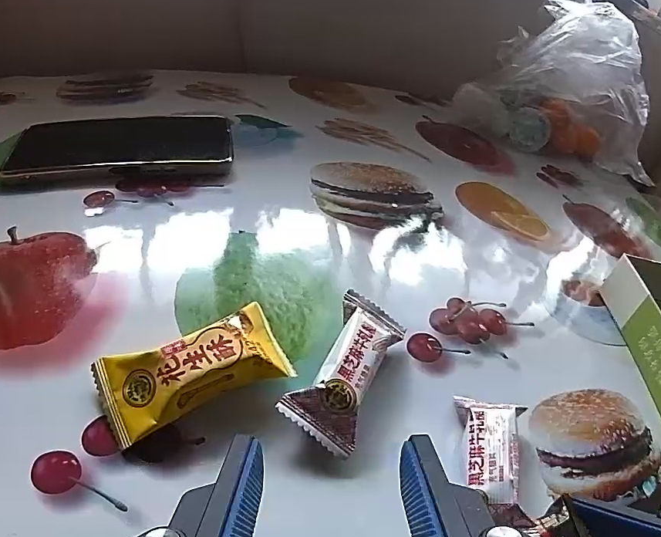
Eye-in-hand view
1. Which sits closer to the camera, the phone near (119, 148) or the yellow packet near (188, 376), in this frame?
yellow packet
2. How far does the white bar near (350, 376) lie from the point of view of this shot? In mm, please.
183
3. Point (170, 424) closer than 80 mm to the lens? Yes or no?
No.
